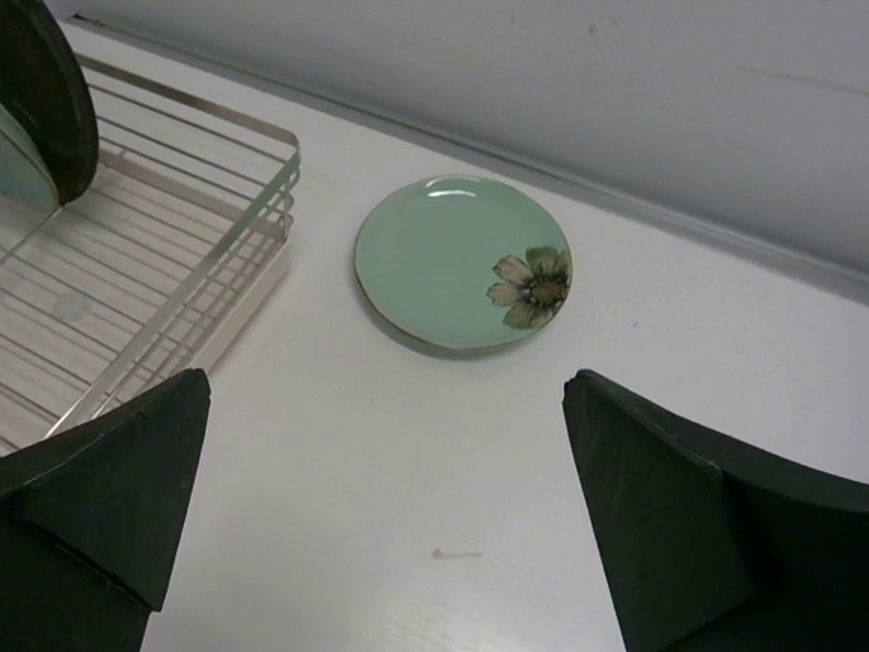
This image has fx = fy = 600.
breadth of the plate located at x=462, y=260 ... 19.7 cm
